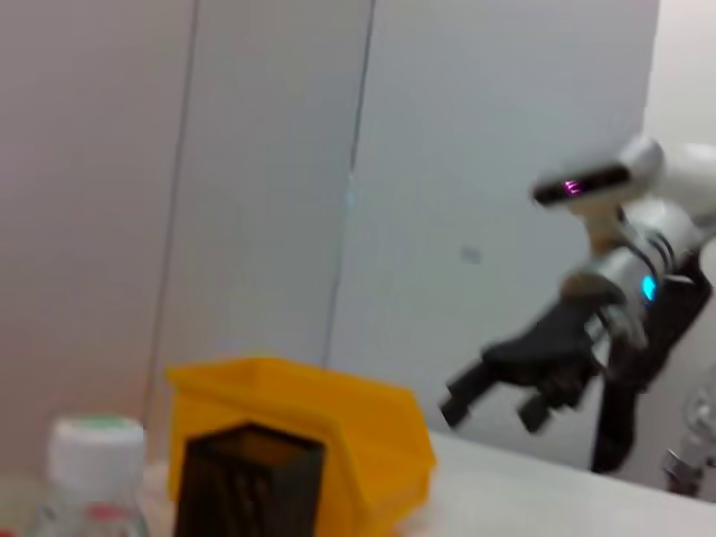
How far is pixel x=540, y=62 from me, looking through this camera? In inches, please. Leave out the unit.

37.1

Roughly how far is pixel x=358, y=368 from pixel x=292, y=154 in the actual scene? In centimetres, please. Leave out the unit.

35.2

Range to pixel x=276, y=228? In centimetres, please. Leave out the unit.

85.9

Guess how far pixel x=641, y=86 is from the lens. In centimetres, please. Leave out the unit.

90.7

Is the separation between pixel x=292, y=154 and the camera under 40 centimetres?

No

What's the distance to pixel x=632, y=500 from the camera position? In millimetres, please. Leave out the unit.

782

